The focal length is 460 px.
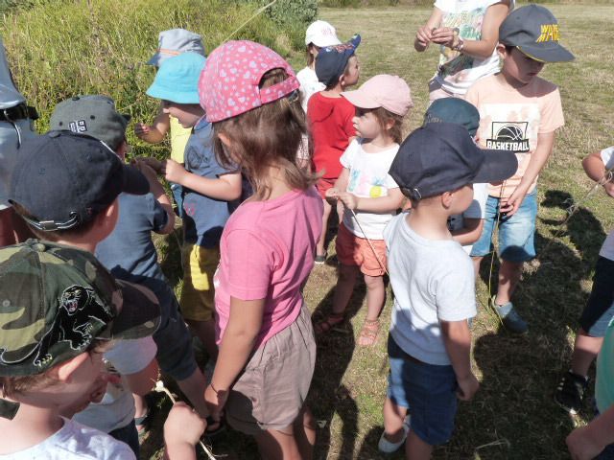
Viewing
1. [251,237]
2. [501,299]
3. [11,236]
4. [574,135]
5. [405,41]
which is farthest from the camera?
[405,41]

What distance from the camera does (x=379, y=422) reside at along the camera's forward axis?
2715 millimetres

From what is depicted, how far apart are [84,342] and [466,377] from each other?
1449 mm

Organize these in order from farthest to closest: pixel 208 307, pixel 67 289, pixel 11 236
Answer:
pixel 208 307 → pixel 11 236 → pixel 67 289

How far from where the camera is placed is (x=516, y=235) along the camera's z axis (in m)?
3.03

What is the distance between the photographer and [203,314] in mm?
2766

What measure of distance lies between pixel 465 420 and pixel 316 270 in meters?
1.79

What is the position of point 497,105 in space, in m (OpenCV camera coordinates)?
(1.15, -0.75, 2.77)

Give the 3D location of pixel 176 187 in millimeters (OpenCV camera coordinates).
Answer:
(-836, -273, 2938)

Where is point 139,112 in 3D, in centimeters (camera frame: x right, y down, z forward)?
(-185, -130, 509)

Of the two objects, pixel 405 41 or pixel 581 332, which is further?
pixel 405 41

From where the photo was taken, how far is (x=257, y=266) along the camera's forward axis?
1.48 m

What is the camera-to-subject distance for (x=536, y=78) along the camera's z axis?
276cm

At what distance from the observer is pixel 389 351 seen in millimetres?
2199

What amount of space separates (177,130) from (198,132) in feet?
2.32

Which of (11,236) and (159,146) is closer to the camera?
(11,236)

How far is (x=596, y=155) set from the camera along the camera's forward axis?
2.34 meters

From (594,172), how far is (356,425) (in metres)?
1.88

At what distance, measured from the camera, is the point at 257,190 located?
161cm

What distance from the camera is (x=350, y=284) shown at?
327 cm

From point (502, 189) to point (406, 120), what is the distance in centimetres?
470

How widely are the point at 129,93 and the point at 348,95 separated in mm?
3328

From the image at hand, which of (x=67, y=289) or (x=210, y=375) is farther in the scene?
(x=210, y=375)
